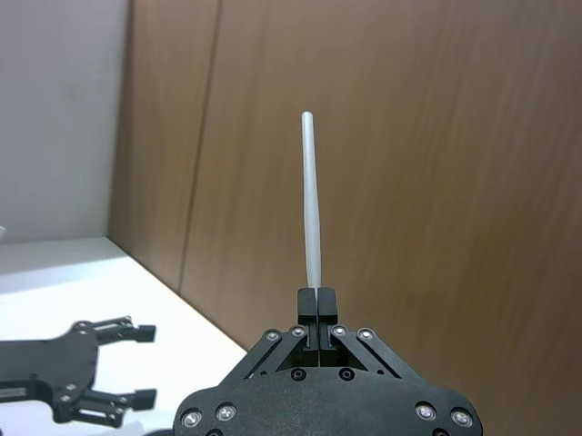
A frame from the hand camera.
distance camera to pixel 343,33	0.440 m.
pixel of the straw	310,200
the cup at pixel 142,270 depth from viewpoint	Cup not found.
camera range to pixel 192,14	0.636 m.
